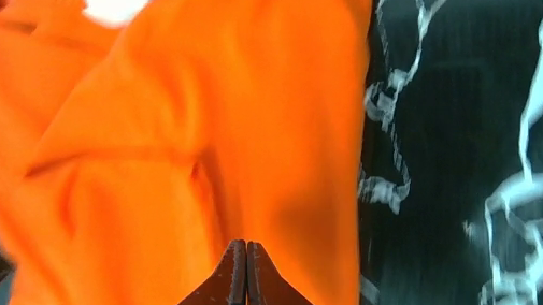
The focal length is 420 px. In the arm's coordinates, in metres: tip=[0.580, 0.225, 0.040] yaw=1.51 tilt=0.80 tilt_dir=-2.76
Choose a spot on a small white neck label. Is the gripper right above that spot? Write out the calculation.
Small white neck label: pixel (117, 3)
Going straight down, the gripper lands at: (259, 242)
Error right in the picture ≈ -0.059 m
Error up in the picture ≈ 0.093 m
Picture right, in the arm's axes = (cos(yaw), sin(yaw)) = (cos(1.51), sin(1.51)) = (0.061, 0.998)
Picture up, in the arm's axes = (-sin(yaw), cos(yaw)) = (-0.998, 0.061)
Move = error right · picture right + error up · picture up = -0.059 · (0.061, 0.998) + 0.093 · (-0.998, 0.061) = (-0.096, -0.053) m
Goal = tip + move = (0.580, 0.225) + (-0.096, -0.053) = (0.484, 0.172) m
Length of the move = √((-0.096)² + (-0.053)²) = 0.110 m
Lined up (within 0.02 m)? 0.110 ≥ 0.02, so no
